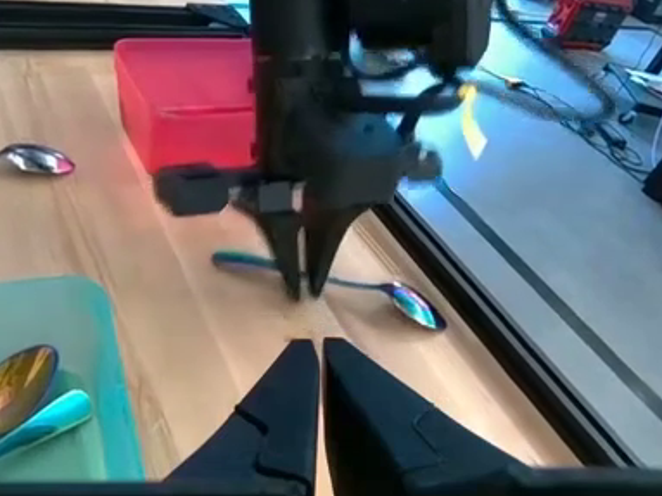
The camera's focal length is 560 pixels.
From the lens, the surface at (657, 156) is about 2981 millimetres away.
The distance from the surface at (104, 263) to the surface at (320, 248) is 146 millimetres.
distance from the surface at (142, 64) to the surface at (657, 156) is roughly 3082 millimetres
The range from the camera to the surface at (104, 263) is 362 millimetres.
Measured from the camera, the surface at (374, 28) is 297 millimetres away.
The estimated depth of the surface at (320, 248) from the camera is 375 millimetres.
